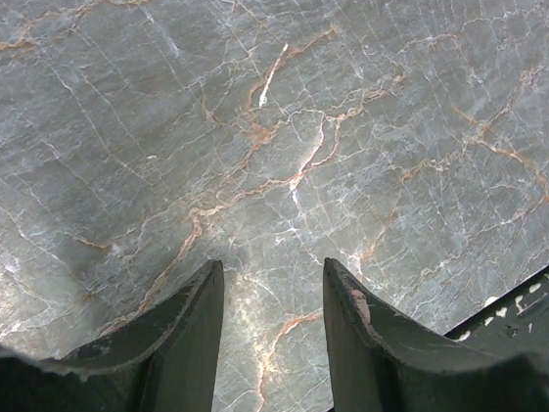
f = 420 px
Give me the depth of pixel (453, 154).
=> 23.9 cm
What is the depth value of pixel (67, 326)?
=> 15.6 cm
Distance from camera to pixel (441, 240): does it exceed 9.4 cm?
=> yes
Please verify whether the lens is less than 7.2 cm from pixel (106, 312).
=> no
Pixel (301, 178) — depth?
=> 19.9 cm
